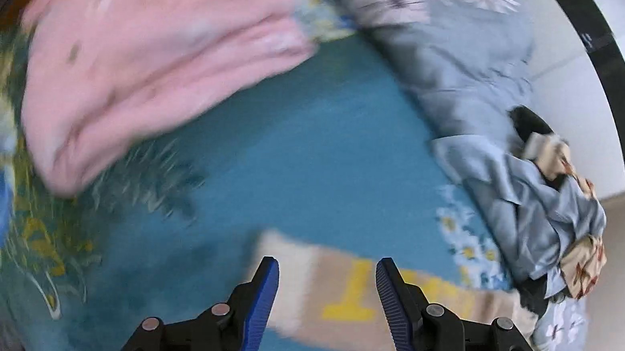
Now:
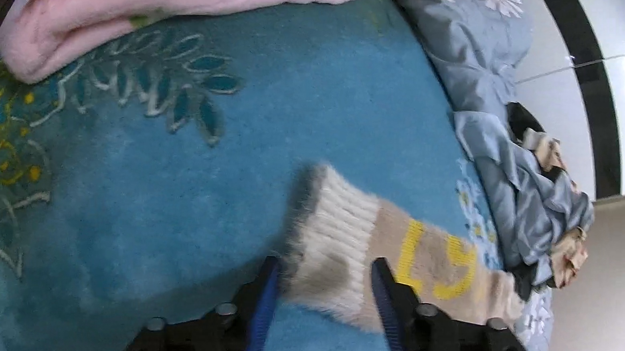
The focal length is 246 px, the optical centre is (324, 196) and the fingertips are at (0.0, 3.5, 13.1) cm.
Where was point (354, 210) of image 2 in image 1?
[291, 261]
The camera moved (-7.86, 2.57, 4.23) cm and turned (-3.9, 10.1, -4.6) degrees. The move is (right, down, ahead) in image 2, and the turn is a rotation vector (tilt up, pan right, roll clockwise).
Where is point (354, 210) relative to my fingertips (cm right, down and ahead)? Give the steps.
Match in image 1: (291, 261)
Lens distortion: small
With the camera's turn undone = (291, 261) rotated by (3.9, -10.1, 4.6) degrees = (242, 241)
Parallax in x = 242 − 354 = -112 px
Pixels from centre = 242 − 324 = -82 px
Depth = (focal length × move right − pixels from centre × move ahead) ÷ parallax = (246 × (-7.86) − (-82) × 4.23) ÷ (-112) = (-1933.56 − (-346.86)) ÷ (-112) = -1586.7 ÷ (-112) = 14.2 cm
Right of the camera = (x − centre x) × depth ÷ focal length = (354 − 324) × 14.2 ÷ 246 = 1.7 cm
Down from the camera = (y − centre y) × depth ÷ focal length = (210 − 196) × 14.2 ÷ 246 = 0.8 cm
Offset = (right, down, depth) − fingertips = (1.7, 0.8, 14.2) − (0.0, 3.5, 13.1) = (1.7, -2.7, 1.1) cm
If I closed now, would that point be between the fingertips? no
